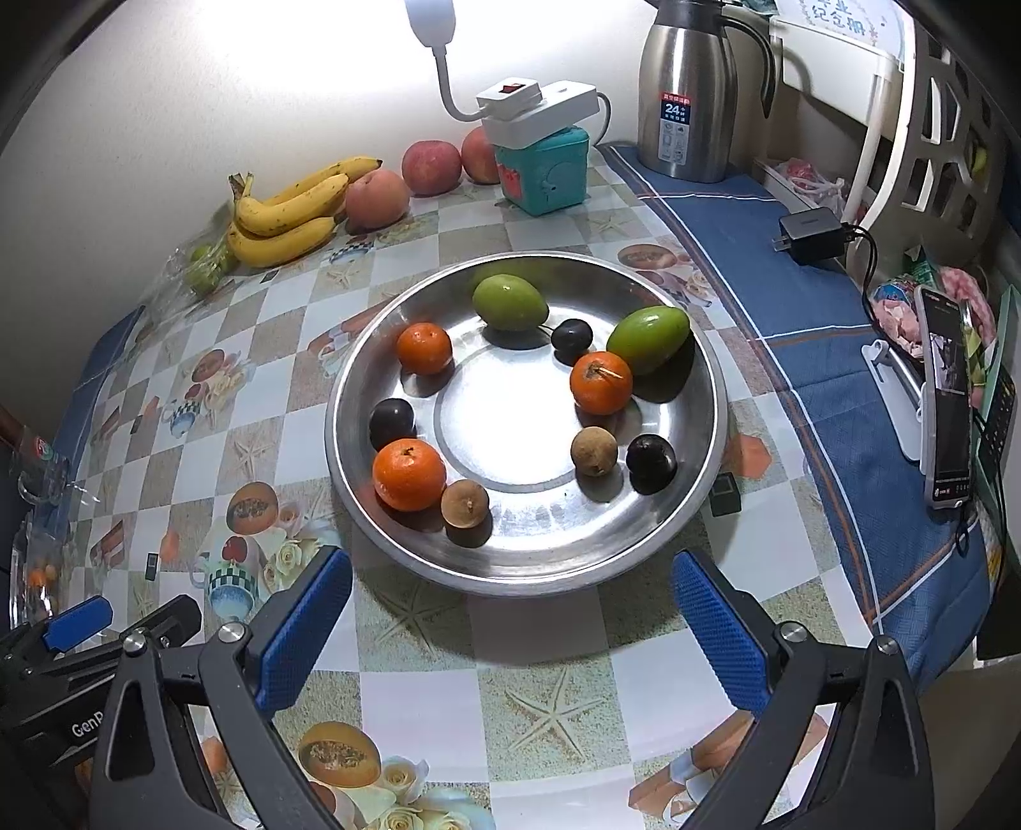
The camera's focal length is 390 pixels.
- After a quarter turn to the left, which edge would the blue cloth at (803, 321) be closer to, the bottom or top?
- top
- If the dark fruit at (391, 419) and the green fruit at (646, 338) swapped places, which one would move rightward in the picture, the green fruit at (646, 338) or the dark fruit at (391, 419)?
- the dark fruit
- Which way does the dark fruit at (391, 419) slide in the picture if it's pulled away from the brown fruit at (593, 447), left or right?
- left
